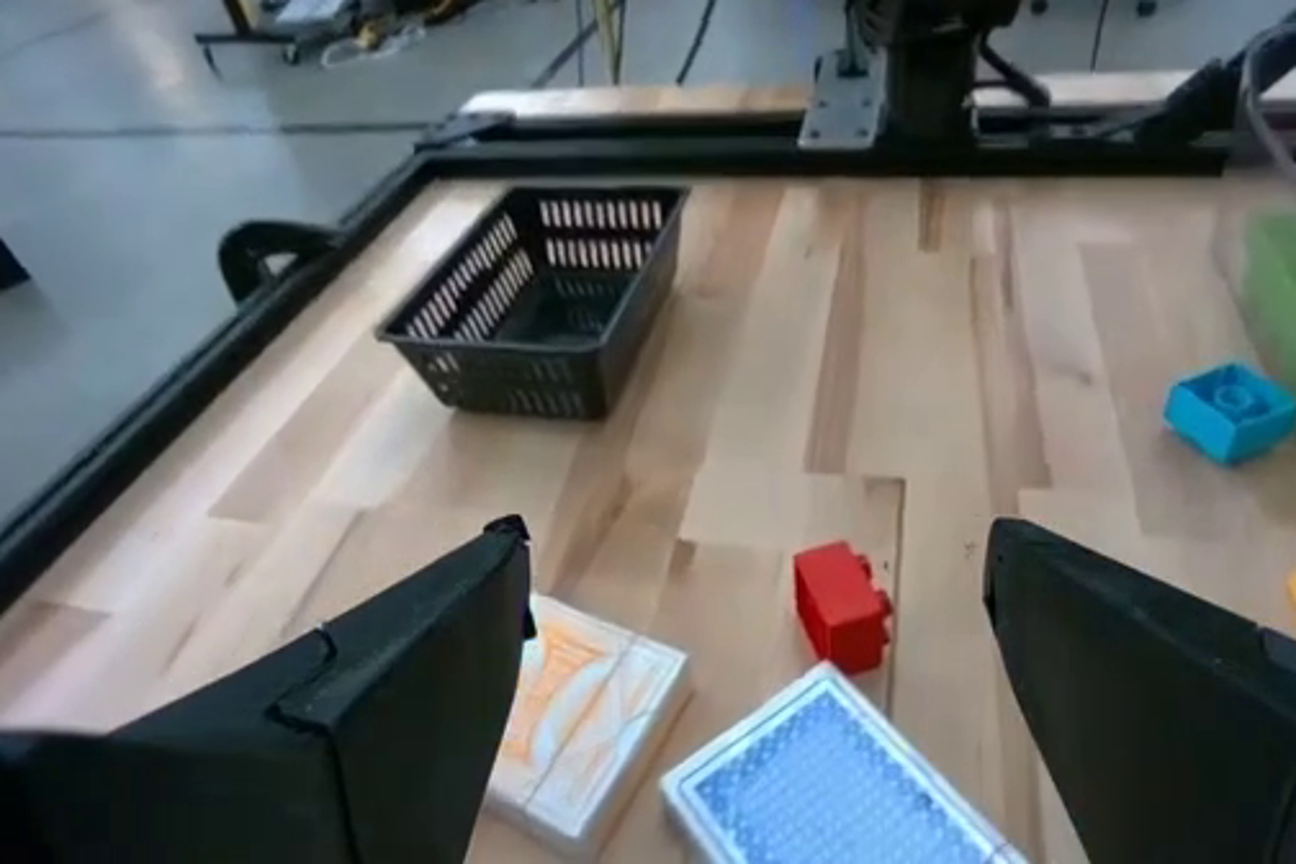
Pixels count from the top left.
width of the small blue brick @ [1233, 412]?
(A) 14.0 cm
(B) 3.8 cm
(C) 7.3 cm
(B)
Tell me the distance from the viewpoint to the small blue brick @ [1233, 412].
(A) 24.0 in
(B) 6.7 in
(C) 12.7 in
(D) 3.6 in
(C)
